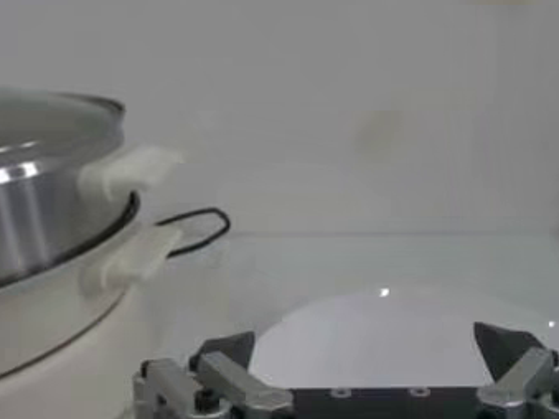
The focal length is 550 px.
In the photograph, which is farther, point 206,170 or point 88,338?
point 206,170

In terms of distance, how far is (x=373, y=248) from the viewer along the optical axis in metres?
0.709

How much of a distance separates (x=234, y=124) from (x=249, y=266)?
18.7 centimetres

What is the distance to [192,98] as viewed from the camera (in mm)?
715

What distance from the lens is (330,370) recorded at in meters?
0.449

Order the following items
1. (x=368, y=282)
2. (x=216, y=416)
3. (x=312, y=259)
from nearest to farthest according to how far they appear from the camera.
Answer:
(x=216, y=416) → (x=368, y=282) → (x=312, y=259)

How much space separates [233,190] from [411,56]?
293mm

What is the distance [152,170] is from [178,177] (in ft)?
1.238

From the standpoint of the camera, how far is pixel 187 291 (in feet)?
2.038

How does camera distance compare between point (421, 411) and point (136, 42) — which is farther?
point (136, 42)

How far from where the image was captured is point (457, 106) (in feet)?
2.272

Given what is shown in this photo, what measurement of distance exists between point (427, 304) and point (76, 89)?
1.673 feet

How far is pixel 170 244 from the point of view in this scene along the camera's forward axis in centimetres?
41.4

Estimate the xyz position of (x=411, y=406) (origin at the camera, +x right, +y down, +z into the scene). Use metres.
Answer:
(0.038, 0.056, 0.151)

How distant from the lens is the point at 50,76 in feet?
2.353

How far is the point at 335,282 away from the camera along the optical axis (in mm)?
622

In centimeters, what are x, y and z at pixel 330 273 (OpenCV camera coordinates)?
(6.2, 7.6, 64.6)
